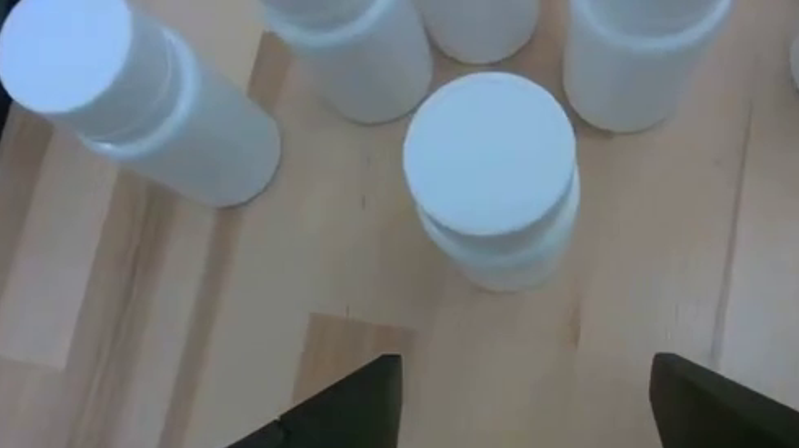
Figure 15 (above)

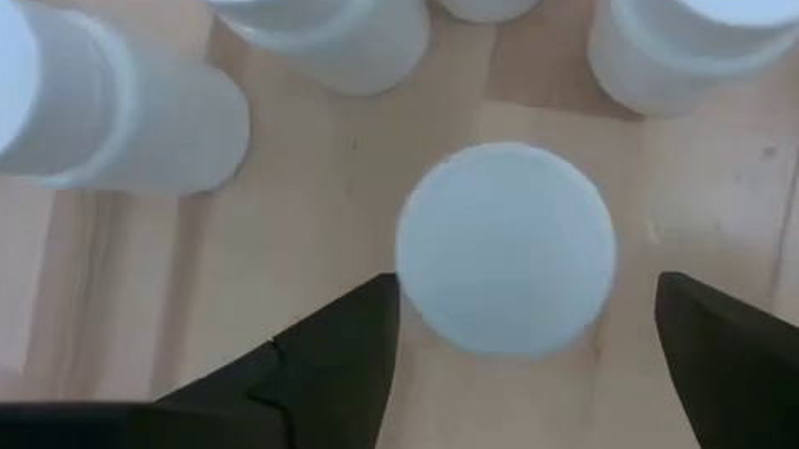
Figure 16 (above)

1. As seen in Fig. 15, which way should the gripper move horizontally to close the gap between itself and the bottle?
left
